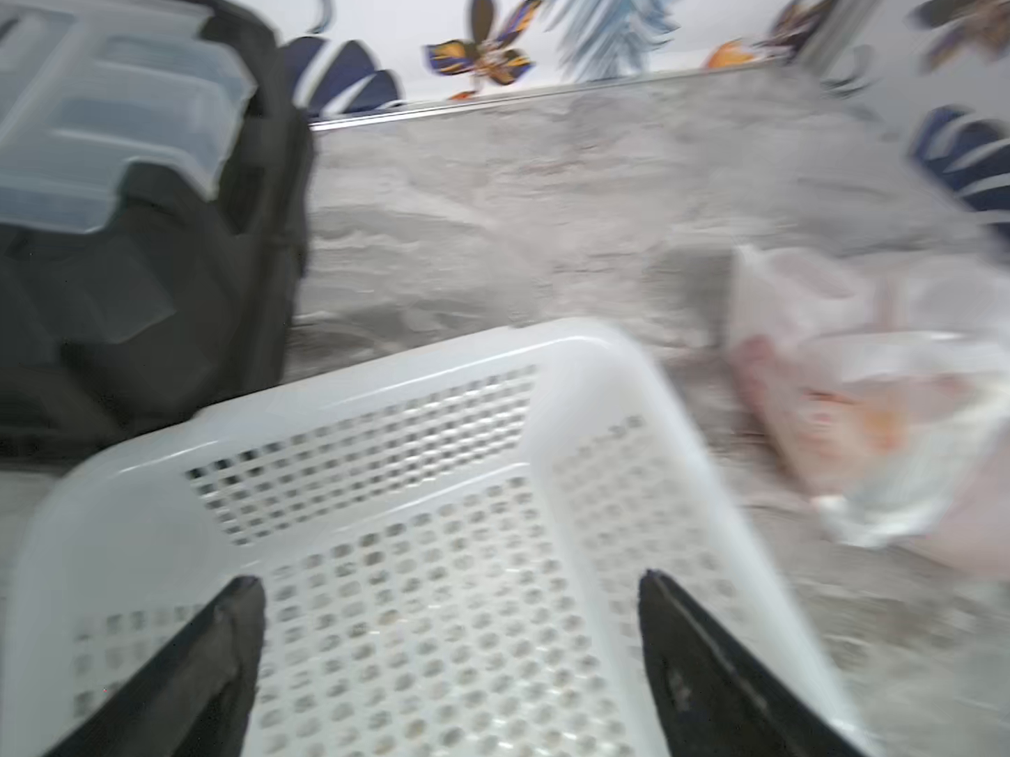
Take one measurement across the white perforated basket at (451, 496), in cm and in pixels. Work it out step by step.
Physical size ≈ 27.8 cm
Edge pixels: (23, 549), (763, 549)
Size in the image = 763 - 23 = 740 px
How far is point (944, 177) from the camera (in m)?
0.580
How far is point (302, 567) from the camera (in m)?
0.260
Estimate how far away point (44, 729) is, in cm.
14.4
